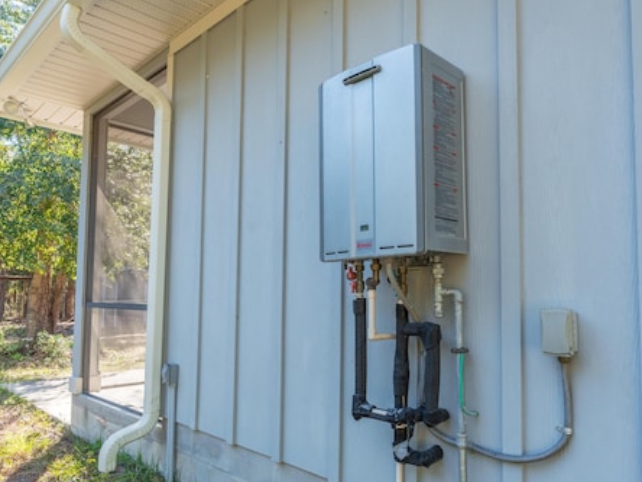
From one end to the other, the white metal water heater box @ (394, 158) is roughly 0.64 m.
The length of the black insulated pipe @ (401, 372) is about 0.45 m.
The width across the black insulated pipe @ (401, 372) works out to 0.06 m.
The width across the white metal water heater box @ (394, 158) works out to 0.44 m.
